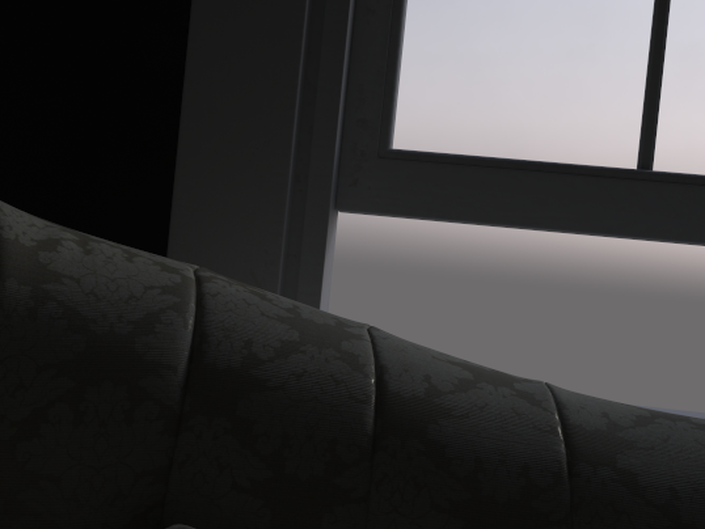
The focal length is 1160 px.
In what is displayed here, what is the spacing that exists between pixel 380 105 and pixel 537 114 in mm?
244

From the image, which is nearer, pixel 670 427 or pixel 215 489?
pixel 215 489

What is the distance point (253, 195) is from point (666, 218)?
24.5 inches

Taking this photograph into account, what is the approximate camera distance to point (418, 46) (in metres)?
1.84

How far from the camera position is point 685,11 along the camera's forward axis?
179 cm

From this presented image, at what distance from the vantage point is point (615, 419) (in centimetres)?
129

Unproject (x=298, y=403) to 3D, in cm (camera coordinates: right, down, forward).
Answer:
(-6, 15, 121)

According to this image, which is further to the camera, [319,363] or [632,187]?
[632,187]

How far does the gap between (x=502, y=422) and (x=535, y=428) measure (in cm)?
4

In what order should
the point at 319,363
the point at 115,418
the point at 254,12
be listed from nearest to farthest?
the point at 115,418, the point at 319,363, the point at 254,12

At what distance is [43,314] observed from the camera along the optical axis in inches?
46.5

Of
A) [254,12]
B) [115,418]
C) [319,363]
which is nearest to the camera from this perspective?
[115,418]

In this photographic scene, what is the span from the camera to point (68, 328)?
1.18 m

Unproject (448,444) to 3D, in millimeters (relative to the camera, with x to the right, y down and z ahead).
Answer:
(100, 188, 1209)

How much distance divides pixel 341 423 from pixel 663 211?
78cm

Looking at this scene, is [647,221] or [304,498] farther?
[647,221]

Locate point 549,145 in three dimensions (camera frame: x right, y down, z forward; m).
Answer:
(0.31, -0.18, 1.81)

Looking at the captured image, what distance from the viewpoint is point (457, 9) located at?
1835 mm

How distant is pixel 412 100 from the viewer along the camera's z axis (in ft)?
6.04

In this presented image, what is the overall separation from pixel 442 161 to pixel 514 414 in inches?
25.1

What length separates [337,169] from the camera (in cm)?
181

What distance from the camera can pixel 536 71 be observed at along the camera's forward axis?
5.97ft

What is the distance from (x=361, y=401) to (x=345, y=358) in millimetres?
64
